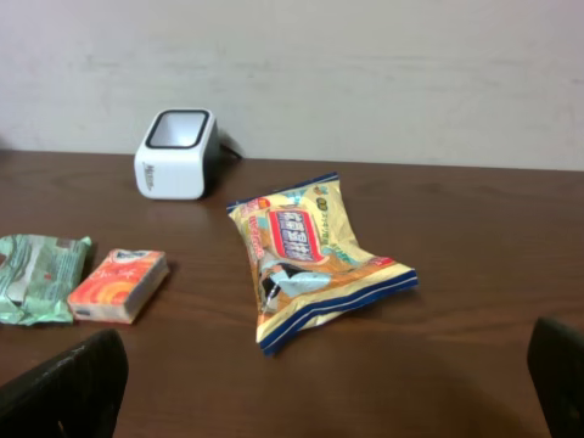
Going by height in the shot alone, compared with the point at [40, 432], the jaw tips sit higher.
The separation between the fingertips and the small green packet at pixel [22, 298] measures 31.8 cm.
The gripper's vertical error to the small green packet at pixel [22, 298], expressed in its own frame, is 11.5 cm down.
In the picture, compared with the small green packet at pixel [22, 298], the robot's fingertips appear lower.
